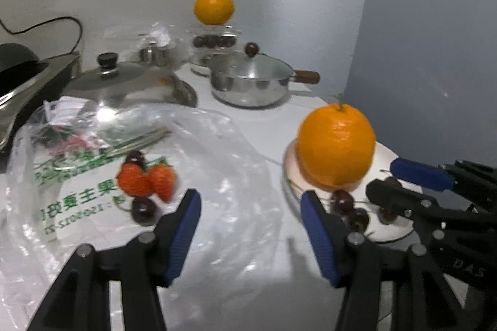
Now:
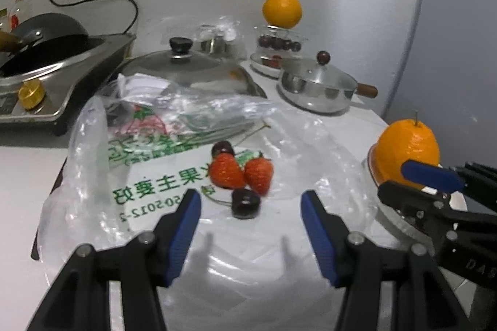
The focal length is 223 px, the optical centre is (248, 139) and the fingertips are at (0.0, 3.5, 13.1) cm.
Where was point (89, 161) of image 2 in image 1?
[18, 183]
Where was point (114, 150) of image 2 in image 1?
[47, 170]
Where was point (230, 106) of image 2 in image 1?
[136, 117]
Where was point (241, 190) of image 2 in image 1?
[141, 199]
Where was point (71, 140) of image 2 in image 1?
[8, 166]
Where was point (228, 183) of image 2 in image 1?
[132, 192]
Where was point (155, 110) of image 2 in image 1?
[75, 129]
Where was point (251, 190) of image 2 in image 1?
[154, 197]
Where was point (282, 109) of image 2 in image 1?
[185, 113]
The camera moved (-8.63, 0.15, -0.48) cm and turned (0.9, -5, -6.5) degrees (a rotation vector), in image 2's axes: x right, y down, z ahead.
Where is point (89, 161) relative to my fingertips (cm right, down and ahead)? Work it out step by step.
Match in image 1: (18, 183)
Lens distortion: too large to triangulate
Depth by eye ≈ 14.7 cm
Right of the camera ≈ -12.9 cm
Down from the camera ≈ 1.8 cm
Offset = (right, down, depth) − fingertips = (-12.9, 1.8, 14.7) − (0.0, 3.5, 13.1) = (-12.9, -1.7, 1.6) cm
Between the fingers? no
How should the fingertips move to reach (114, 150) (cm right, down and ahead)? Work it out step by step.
Match in image 1: (47, 170)
Lens distortion: too large to triangulate
Depth by eye ≈ 21.9 cm
Right of the camera ≈ -15.1 cm
Down from the camera ≈ 1.3 cm
Offset = (right, down, depth) − fingertips = (-15.1, 1.3, 21.9) − (0.0, 3.5, 13.1) = (-15.1, -2.2, 8.8) cm
Between the fingers? no
